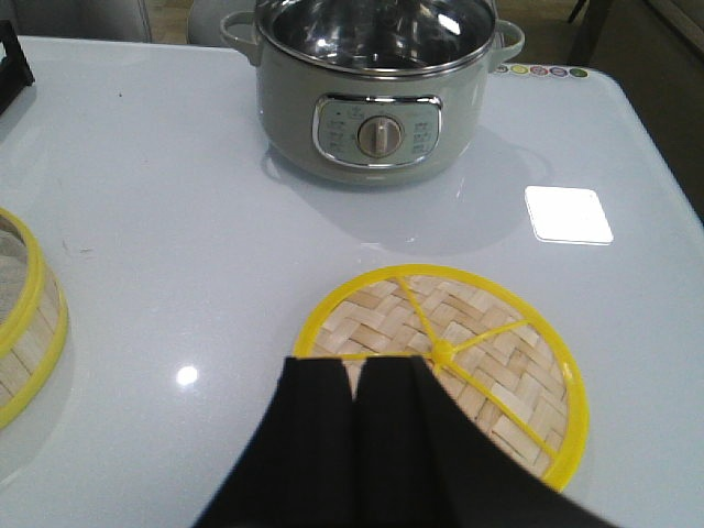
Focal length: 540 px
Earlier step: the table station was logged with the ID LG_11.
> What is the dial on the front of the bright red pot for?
The pot with the dial is grey-green, not bright red.
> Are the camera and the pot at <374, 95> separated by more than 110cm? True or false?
False
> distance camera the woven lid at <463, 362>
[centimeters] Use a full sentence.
As far as I can tell, the woven lid at <463, 362> is 40.2cm from the camera.
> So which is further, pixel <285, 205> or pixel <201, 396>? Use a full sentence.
Measured from the camera, the farther of pixel <285, 205> and pixel <201, 396> is pixel <285, 205>.
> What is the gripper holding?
Nothing that can be seen
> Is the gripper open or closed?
The gripper looks closed, with its fingers together.
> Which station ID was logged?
LG_11
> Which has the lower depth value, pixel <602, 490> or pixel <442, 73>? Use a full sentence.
Of pixel <442, 73> and pixel <602, 490>, the one nearer the lens is pixel <602, 490>.
